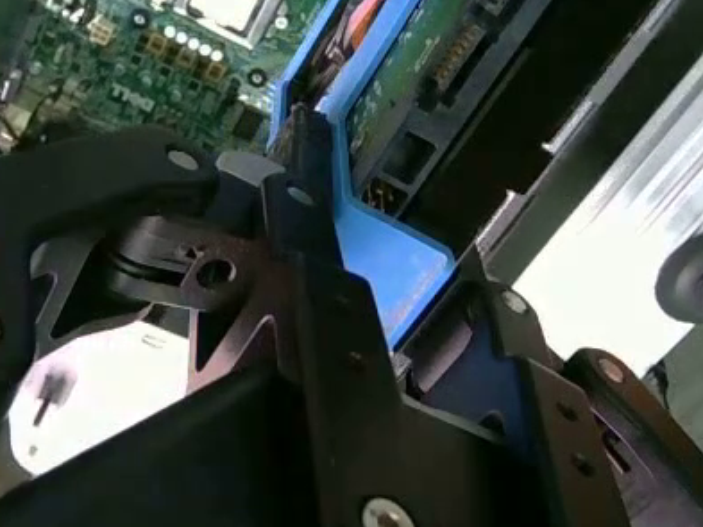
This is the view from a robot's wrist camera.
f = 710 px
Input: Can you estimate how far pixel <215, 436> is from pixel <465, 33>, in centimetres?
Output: 8 centimetres
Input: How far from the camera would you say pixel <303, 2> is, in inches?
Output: 16 inches
